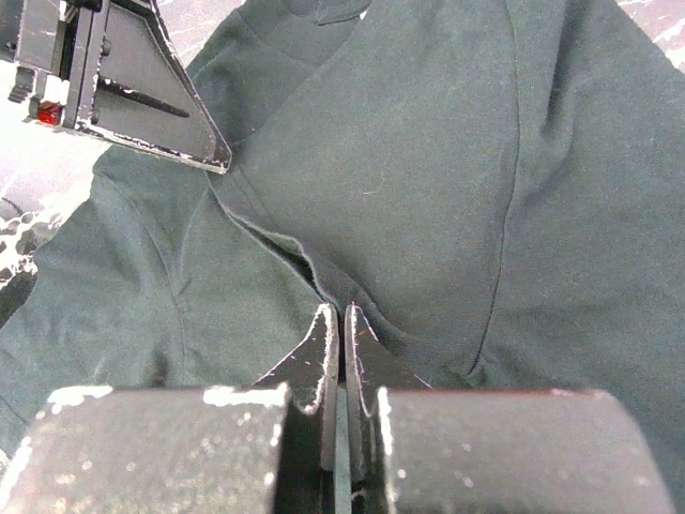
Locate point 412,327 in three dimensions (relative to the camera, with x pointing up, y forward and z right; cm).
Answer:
(-3.2, 20.3, 3.2)

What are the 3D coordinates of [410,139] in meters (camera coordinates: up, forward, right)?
(0.065, 0.222, 0.034)

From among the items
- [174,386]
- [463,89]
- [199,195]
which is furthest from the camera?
[199,195]

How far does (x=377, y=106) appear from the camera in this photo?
9.22 inches

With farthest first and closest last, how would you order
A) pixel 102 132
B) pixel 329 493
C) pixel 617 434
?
pixel 102 132 → pixel 329 493 → pixel 617 434

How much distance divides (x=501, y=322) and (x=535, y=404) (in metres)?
0.170

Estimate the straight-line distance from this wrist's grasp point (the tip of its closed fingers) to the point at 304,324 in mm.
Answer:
77

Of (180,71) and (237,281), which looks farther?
(237,281)

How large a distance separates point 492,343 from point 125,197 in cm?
24.3

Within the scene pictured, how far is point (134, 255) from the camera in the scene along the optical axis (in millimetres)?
266

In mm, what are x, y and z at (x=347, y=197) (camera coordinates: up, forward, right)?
(35, 229, 0)

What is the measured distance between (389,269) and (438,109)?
0.088 m

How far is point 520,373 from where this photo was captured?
0.186 metres

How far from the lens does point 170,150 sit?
0.704 feet

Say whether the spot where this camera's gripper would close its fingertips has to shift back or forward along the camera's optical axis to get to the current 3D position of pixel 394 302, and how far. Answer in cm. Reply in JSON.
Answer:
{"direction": "forward", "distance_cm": 5.7}

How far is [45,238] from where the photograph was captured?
0.295 metres

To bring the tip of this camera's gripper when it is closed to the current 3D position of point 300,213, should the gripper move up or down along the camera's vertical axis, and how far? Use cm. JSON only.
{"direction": "up", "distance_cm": 4.6}

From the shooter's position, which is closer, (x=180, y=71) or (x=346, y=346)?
(x=346, y=346)

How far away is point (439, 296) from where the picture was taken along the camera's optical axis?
20.1 cm

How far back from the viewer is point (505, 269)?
19.6cm

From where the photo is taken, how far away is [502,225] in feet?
0.656

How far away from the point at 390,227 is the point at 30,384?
25.3 centimetres

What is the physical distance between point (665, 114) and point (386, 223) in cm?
13.8

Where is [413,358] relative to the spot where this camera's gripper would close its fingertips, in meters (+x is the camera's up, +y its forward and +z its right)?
(-0.026, 0.049, 0.033)

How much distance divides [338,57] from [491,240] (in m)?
0.144

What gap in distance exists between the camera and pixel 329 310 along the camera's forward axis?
0.143 meters

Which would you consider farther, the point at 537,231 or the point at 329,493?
the point at 537,231
